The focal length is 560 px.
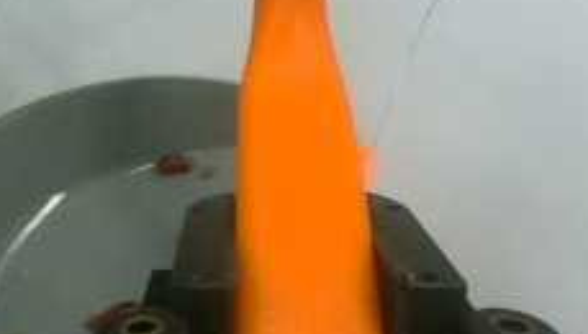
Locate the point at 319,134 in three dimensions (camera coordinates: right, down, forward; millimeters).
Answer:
(4, -6, 105)

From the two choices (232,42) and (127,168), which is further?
(232,42)

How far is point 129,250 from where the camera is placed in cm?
20.8

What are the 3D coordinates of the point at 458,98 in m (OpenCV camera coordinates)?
(0.071, -0.029, 0.255)

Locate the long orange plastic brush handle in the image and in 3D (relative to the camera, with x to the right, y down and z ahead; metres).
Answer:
(314, 286), at (0.003, 0.018, 0.084)

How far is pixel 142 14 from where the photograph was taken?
31.8 cm

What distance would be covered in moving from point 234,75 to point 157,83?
0.189 ft

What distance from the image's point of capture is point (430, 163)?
0.757 feet

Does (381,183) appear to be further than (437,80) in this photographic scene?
No

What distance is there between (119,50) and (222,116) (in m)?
0.096

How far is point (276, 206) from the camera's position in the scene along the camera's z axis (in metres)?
0.093

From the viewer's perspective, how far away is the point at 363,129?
0.245 meters

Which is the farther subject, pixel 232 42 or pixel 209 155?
pixel 232 42

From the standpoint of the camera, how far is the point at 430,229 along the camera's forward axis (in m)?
0.209

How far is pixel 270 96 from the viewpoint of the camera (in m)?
0.113

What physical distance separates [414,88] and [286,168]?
0.580 feet

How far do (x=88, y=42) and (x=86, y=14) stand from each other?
0.029 m

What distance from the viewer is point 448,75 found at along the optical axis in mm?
266
